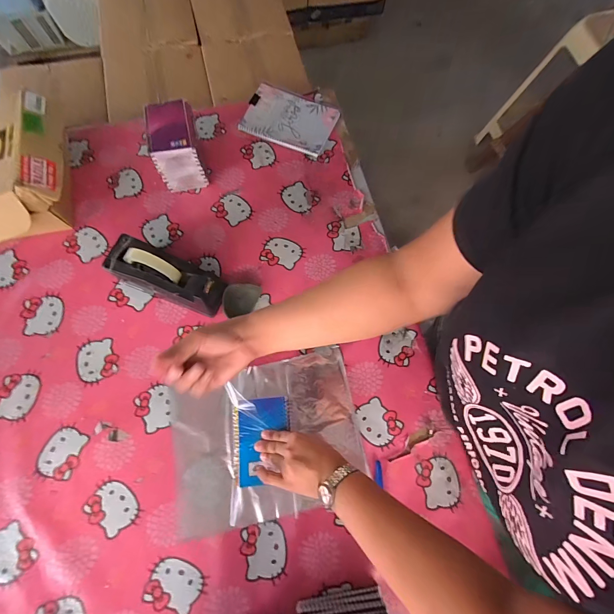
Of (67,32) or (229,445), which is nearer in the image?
(229,445)

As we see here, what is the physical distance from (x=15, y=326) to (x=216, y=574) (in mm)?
584

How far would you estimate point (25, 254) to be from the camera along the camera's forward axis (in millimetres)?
637

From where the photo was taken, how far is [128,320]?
0.61 metres

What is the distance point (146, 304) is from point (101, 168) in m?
0.36

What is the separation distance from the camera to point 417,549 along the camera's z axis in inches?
11.71

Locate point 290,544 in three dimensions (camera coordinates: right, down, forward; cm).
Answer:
(-2.7, 39.3, 50.4)

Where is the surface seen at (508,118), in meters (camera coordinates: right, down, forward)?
(0.984, -0.917, 1.482)

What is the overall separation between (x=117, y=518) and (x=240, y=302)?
41.6cm

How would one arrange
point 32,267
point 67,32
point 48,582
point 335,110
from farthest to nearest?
point 67,32
point 335,110
point 32,267
point 48,582

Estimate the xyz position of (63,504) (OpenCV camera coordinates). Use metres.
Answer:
(-0.410, 0.332, 0.512)

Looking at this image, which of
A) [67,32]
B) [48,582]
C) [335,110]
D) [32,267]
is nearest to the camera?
[48,582]

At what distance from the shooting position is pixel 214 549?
495mm

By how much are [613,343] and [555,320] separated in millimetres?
28

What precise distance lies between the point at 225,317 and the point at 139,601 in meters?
0.47

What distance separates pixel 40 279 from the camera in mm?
622

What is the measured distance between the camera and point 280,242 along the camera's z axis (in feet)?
2.21

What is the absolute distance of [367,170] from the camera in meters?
1.63

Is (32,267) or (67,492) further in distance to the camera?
(32,267)

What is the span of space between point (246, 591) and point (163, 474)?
8.89 inches

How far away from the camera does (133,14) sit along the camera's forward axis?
3.127 feet

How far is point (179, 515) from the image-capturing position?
19.95 inches

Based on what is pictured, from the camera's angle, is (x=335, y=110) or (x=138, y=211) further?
(x=335, y=110)
